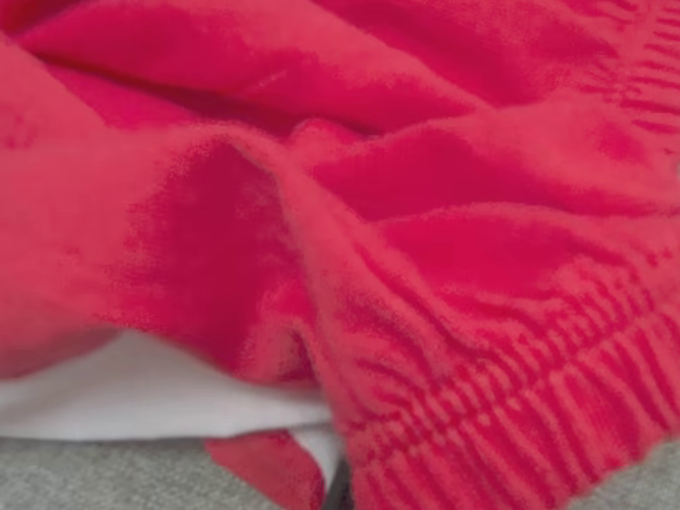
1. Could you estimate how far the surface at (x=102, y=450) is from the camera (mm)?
103 mm
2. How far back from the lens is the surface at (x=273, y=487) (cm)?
9.6 cm
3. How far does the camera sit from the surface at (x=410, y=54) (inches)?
4.6 in
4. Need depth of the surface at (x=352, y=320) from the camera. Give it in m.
0.075 m
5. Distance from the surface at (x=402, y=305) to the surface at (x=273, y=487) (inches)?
1.5 in
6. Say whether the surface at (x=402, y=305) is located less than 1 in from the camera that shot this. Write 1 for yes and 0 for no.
0
